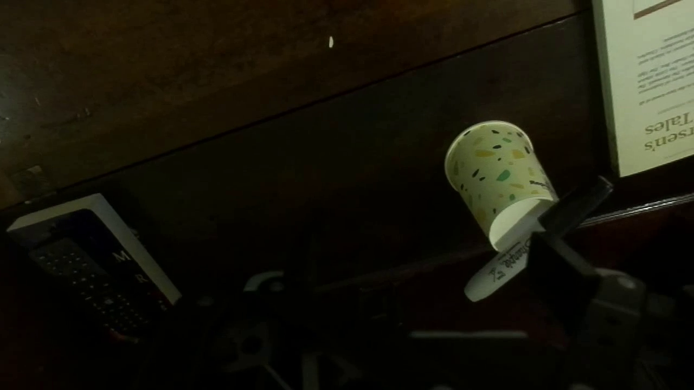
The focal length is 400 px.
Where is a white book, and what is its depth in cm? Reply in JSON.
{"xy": [644, 27], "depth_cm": 31.0}
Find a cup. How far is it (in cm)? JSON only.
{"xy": [495, 172], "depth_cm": 32.7}
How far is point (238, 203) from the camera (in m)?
0.431
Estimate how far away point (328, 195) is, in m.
0.424
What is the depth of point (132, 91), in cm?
37.2
